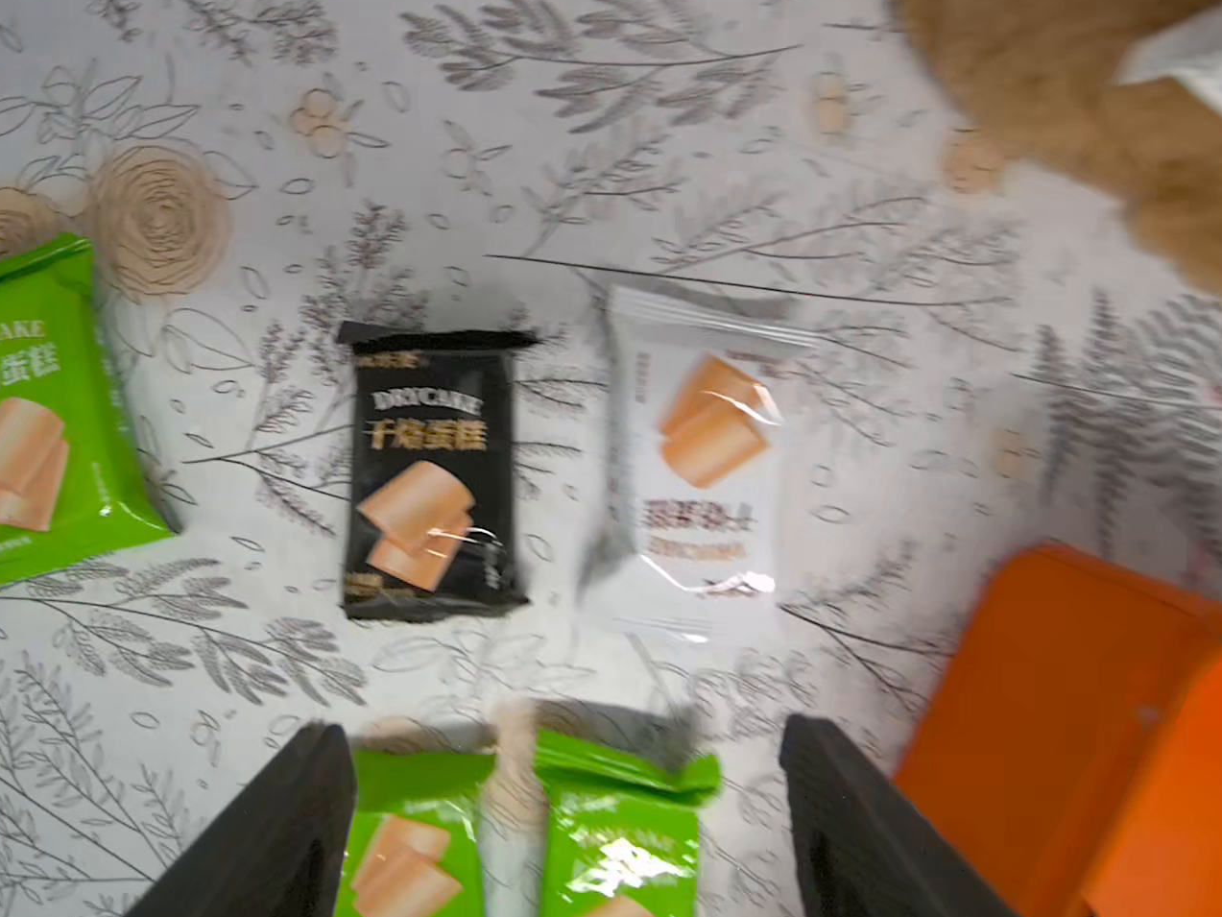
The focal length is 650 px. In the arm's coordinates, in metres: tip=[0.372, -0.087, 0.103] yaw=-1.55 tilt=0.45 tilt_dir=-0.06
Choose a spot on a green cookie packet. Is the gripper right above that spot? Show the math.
Green cookie packet: at (412, 904)
Spot straight below the gripper: (540, 557)
Gap right in the image ≈ -0.037 m
Gap up in the image ≈ -0.086 m
Image right, in the arm's axes = (cos(yaw), sin(yaw)) = (cos(-1.55), sin(-1.55)) = (0.021, -1.000)
Image up, in the arm's axes = (-sin(yaw), cos(yaw)) = (1.000, 0.021)
Move = gap right × image right + gap up × image up = -0.037 × (0.021, -1.000) + (-0.086) × (1.000, 0.021) = (-0.087, 0.035) m
New position = tip + move = (0.372, -0.087) + (-0.087, 0.035) = (0.285, -0.052) m
Length of the move = √((-0.087)² + 0.035²) = 0.094 m
Lined up (within 0.02 m)? 0.094 ≥ 0.02, so no
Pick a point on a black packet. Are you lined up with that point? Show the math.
Black packet: at (424, 572)
Spot straight below the gripper: (540, 557)
Gap right in the image ≈ -0.032 m
Gap up in the image ≈ 0.001 m
Image right, in the arm's axes = (cos(yaw), sin(yaw)) = (cos(-1.55), sin(-1.55)) = (0.021, -1.000)
Image up, in the arm's axes = (-sin(yaw), cos(yaw)) = (1.000, 0.021)
Move = gap right × image right + gap up × image up = -0.032 × (0.021, -1.000) + 0.001 × (1.000, 0.021) = (0.000, 0.032) m
New position = tip + move = (0.372, -0.087) + (0.000, 0.032) = (0.372, -0.055) m
Length of the move = √(0.000² + 0.032²) = 0.032 m
Lined up (within 0.02 m)? 0.032 ≥ 0.02, so no
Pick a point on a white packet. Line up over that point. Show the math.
White packet: at (706, 428)
Spot straight below the gripper: (540, 557)
Gap right in the image ≈ 0.044 m
Gap up in the image ≈ 0.037 m
Image right, in the arm's axes = (cos(yaw), sin(yaw)) = (cos(-1.55), sin(-1.55)) = (0.021, -1.000)
Image up, in the arm's axes = (-sin(yaw), cos(yaw)) = (1.000, 0.021)
Move = gap right × image right + gap up × image up = 0.044 × (0.021, -1.000) + 0.037 × (1.000, 0.021) = (0.038, -0.043) m
New position = tip + move = (0.372, -0.087) + (0.038, -0.043) = (0.410, -0.130) m
Length of the move = √(0.038² + (-0.043)²) = 0.057 m
Lined up already (within 0.02 m)? 0.057 ≥ 0.02, so no
